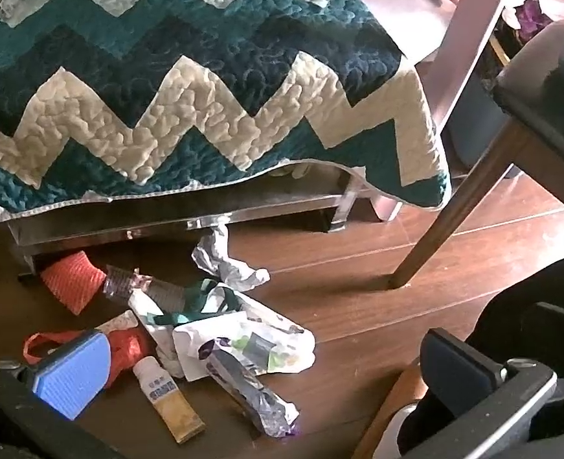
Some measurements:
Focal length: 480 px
How far off is the silvery wrapper at (256,396) from the small tube at (172,399)? Roughly is fine.

Around 12 centimeters.

what is distance of the chair leg at (454,214) to the camera
Roughly is fine.

Around 67 centimeters.

how far away is the crumpled white wrapper at (250,344) from pixel (124,426)
Roughly is fine.

Around 22 centimeters.

At what distance from the camera does pixel (146,146) appear? Roughly is fine.

Maybe 55 centimeters.

what is distance of the crumpled white wrapper at (250,344) to the camera
Roughly is fine.

It's 67 centimeters away.

distance from camera to the small tube at (172,399)? Roughly is fine.

The small tube at (172,399) sits about 63 centimeters away.

Depth reading at the crumpled paper ball at (227,266)? Roughly is fine.

Maybe 77 centimeters.

